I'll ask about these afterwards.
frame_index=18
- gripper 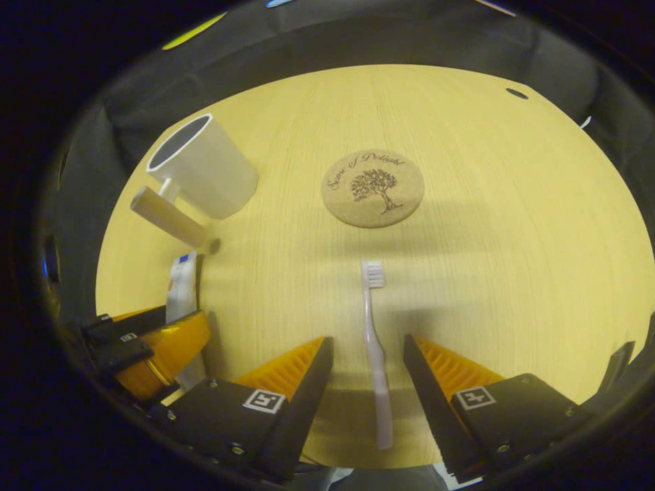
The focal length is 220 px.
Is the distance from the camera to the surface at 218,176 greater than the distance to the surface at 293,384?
yes
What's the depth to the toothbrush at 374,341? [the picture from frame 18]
I'd say 133 millimeters.
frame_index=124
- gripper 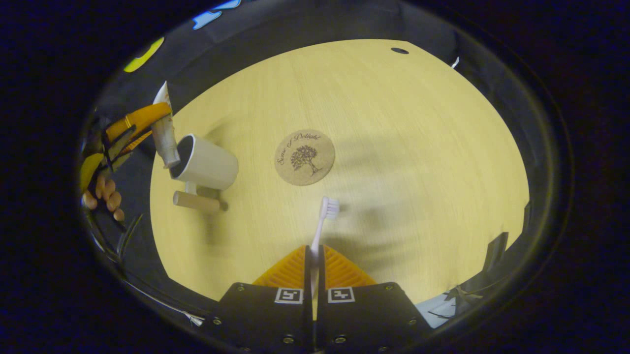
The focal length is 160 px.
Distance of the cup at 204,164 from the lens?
Somewhere near 177 millimeters.
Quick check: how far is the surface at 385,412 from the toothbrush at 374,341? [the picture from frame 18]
61 millimeters
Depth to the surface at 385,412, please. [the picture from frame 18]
Depth: 106 millimeters.
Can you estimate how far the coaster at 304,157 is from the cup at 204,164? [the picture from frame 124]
Around 139 millimeters, point to point.
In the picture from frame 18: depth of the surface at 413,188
The surface at 413,188 sits about 175 millimeters away.
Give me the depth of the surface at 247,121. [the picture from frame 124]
275 millimeters from the camera.
